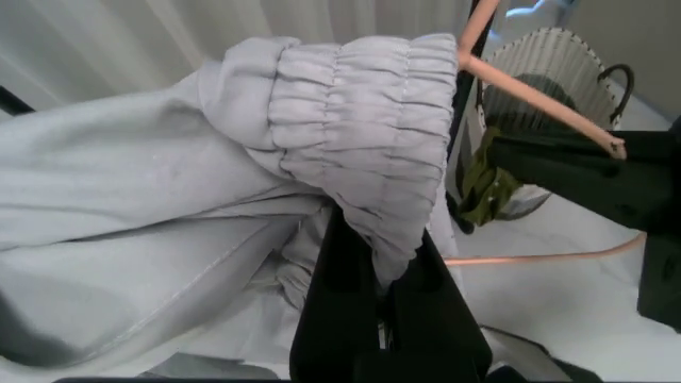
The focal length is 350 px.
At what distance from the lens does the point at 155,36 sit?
1044 millimetres

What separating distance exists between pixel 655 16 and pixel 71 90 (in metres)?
1.954

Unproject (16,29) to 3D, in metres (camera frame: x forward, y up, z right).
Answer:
(0.870, 0.418, -0.829)

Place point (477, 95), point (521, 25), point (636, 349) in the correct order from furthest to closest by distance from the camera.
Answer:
1. point (521, 25)
2. point (636, 349)
3. point (477, 95)

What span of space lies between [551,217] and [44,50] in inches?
64.49

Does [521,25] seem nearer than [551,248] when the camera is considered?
No

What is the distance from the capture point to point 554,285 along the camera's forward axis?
3.573ft

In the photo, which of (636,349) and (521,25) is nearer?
(636,349)

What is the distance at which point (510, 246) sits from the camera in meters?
1.158

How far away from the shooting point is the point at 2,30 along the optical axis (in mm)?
855

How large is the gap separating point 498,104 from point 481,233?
0.445m

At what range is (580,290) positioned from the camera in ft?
3.518

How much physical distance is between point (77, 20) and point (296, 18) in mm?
640

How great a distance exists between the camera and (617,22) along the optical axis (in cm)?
130.6

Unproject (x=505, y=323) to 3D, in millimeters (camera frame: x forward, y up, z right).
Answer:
(1059, -407, 512)

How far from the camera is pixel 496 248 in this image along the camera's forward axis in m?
1.162

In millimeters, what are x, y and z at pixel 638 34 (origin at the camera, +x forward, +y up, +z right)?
(1263, 584, 1102)

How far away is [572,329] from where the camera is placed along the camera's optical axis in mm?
1033

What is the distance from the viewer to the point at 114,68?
1.076 metres

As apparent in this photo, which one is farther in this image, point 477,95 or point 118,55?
point 118,55

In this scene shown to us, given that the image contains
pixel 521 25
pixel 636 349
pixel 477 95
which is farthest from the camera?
pixel 521 25

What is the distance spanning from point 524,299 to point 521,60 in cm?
74.5

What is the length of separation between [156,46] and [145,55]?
1.95 inches
